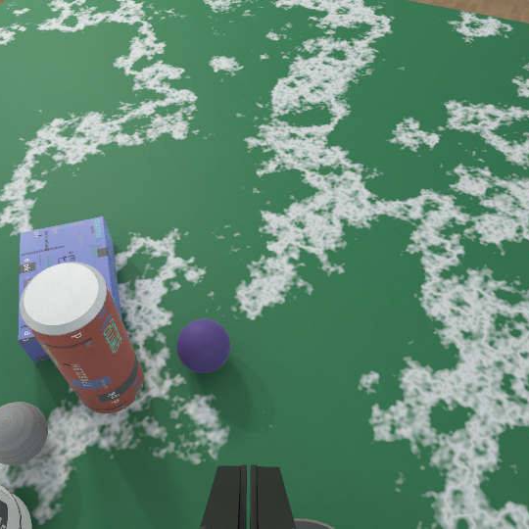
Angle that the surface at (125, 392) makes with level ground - 90°
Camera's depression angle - 54°
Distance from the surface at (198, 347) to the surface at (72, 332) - 115 millimetres
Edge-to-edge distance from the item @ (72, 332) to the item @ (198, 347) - 31 millimetres
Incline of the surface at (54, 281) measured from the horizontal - 0°
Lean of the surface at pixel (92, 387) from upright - 0°
